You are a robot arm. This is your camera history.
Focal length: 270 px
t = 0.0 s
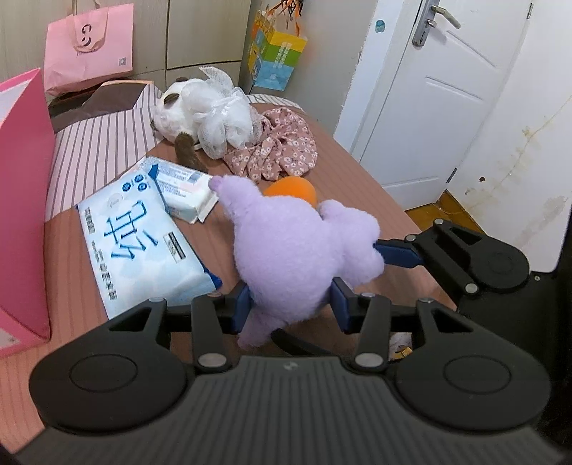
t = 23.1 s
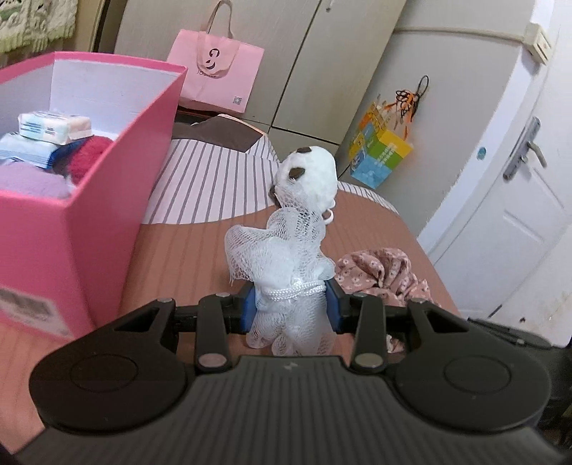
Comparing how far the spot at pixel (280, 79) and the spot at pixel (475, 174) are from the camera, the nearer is the spot at pixel (475, 174).
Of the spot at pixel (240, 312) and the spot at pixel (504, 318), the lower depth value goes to the spot at pixel (240, 312).
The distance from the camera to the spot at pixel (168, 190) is 25.5 cm.
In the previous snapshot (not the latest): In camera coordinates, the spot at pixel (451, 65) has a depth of 68.5 cm.
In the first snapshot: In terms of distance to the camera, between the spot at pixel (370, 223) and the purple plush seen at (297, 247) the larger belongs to the spot at pixel (370, 223).
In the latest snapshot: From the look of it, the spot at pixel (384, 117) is 78.2 cm from the camera.
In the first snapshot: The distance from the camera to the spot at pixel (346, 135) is 75.7 cm.
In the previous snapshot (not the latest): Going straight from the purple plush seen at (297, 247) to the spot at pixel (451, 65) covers 96.4 cm.
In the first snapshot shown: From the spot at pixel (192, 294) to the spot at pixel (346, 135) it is 71.0 cm.
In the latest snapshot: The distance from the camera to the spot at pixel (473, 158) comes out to 55.9 cm.
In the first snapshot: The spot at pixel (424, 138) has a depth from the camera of 93.6 cm.
